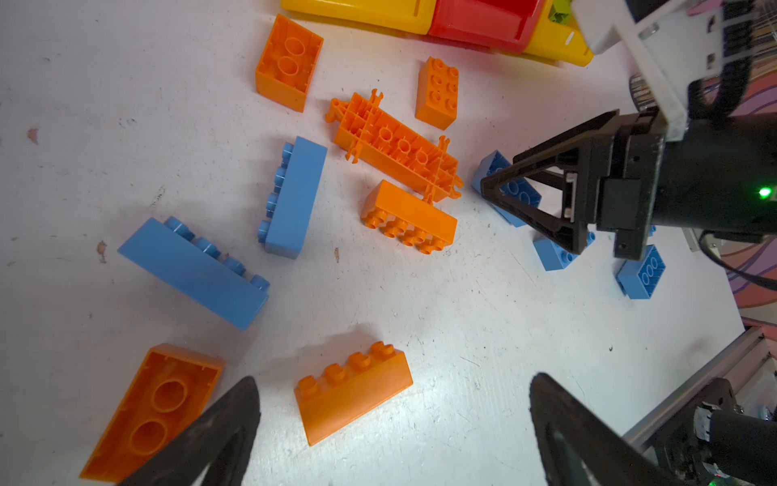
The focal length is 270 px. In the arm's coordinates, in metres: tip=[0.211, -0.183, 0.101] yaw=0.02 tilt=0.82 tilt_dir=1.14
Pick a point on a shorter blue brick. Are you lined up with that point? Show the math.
Shorter blue brick: pixel (637, 277)
Going straight down, the gripper lands at: (331, 361)
Gap right in the picture ≈ 0.338 m
Gap up in the picture ≈ 0.059 m
Picture right, in the arm's axes = (cos(yaw), sin(yaw)) = (cos(0.02), sin(0.02)) = (1.000, 0.020)
Picture up, in the arm's axes = (-sin(yaw), cos(yaw)) = (-0.020, 1.000)
Move = gap right · picture right + gap up · picture up = 0.338 · (1.000, 0.020) + 0.059 · (-0.020, 1.000) = (0.337, 0.066) m
Goal = tip + move = (0.211, -0.183) + (0.337, 0.066) = (0.548, -0.117) m
Distance to move = √(0.337² + 0.066²) = 0.343 m
Lined up (within 0.02 m)? 0.343 ≥ 0.02, so no
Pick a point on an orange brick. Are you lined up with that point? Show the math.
Orange brick: pixel (289, 58)
Going straight down, the gripper lands at: (331, 361)
Gap right in the picture ≈ -0.039 m
Gap up in the picture ≈ 0.181 m
Picture right, in the arm's axes = (cos(yaw), sin(yaw)) = (cos(0.02), sin(0.02)) = (1.000, 0.020)
Picture up, in the arm's axes = (-sin(yaw), cos(yaw)) = (-0.020, 1.000)
Move = gap right · picture right + gap up · picture up = -0.039 · (1.000, 0.020) + 0.181 · (-0.020, 1.000) = (-0.043, 0.180) m
Goal = tip + move = (0.211, -0.183) + (-0.043, 0.180) = (0.168, -0.003) m
Distance to move = √((-0.043)² + 0.180²) = 0.185 m
Lined up (within 0.02 m)? 0.185 ≥ 0.02, so no
